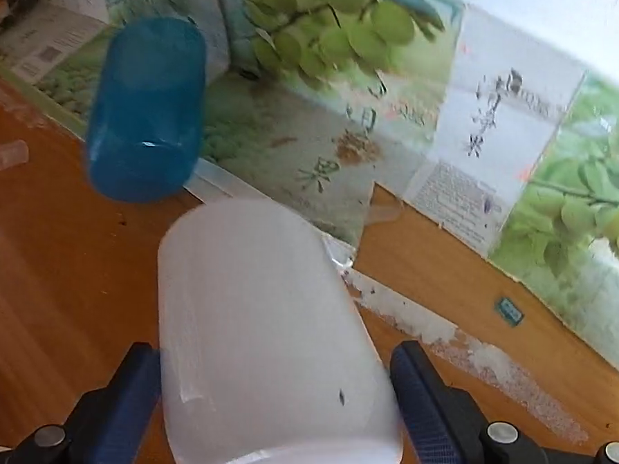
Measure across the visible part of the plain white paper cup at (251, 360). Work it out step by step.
Physical size ≈ 5.5 cm
Endpoints: (162, 390), (363, 324)
Size in the image = sqrt((363 - 162)^2 + (390 - 324)^2) = 212 px
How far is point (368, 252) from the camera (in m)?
0.21
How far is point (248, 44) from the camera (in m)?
0.26
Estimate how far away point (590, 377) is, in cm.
16.9
